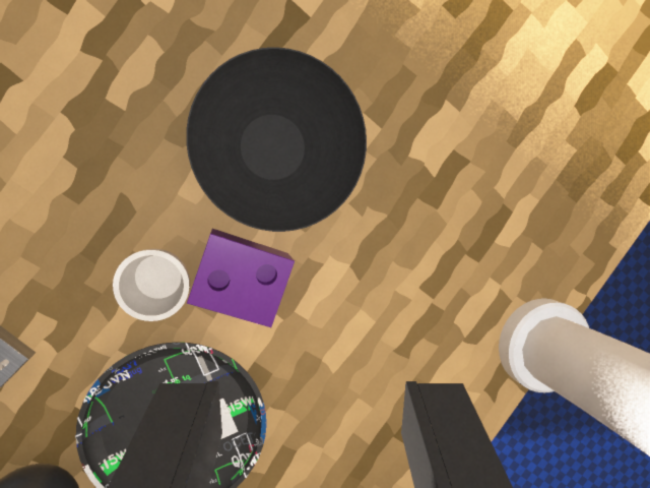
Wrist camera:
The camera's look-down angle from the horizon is 76°.
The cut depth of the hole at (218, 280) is 1.2 cm.
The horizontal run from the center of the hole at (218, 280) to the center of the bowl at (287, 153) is 11.2 cm.
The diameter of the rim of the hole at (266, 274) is 1.6 cm.
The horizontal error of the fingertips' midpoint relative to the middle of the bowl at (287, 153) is 8.2 cm.
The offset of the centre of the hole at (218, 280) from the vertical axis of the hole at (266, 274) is 3.6 cm.
